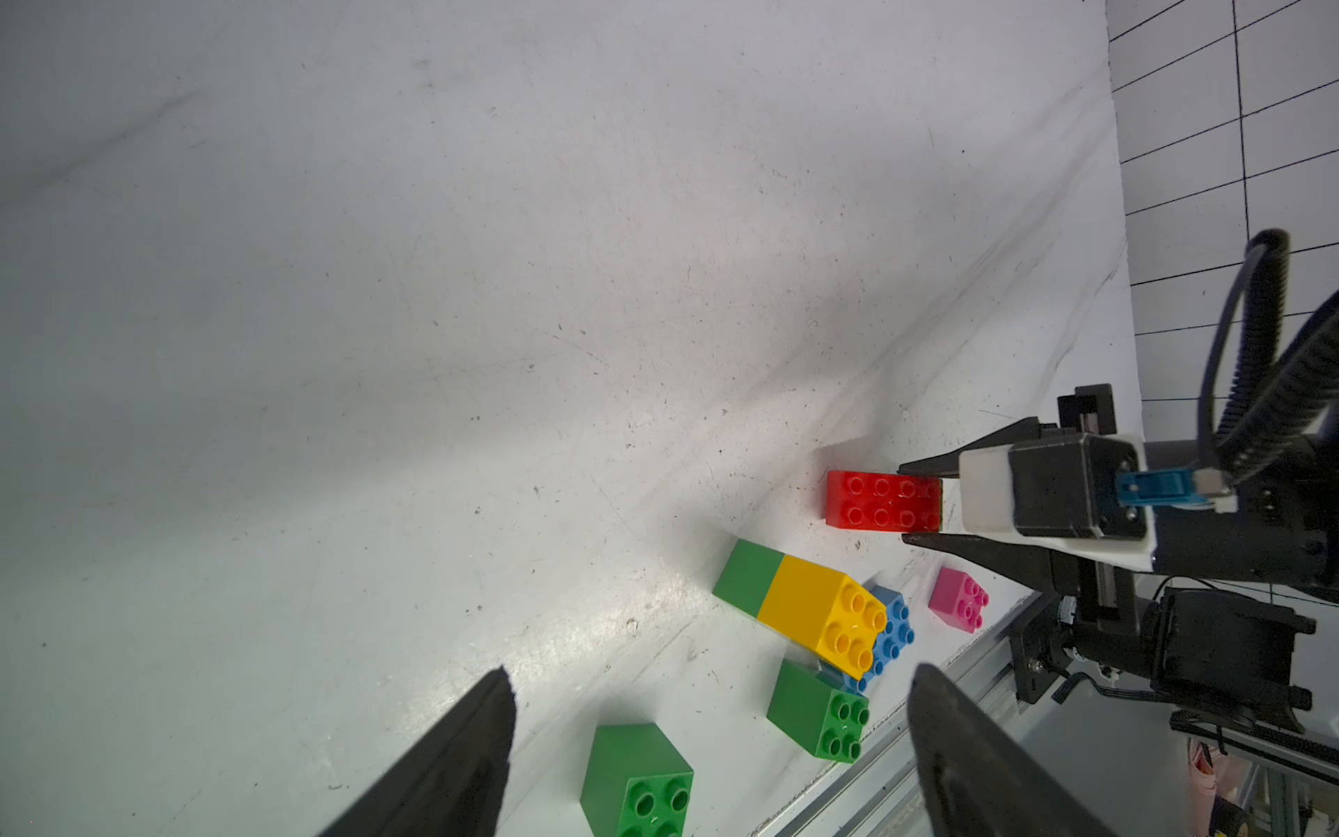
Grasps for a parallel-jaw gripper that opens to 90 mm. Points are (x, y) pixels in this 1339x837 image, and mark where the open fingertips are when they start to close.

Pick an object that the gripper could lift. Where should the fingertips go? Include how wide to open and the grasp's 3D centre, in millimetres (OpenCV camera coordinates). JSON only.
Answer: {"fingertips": [[951, 548], [952, 645]], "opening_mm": 68, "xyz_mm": [192, 122, 350]}

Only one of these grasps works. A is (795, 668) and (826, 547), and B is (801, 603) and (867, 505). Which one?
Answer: A

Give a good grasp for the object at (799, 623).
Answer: [[774, 684], [832, 535]]

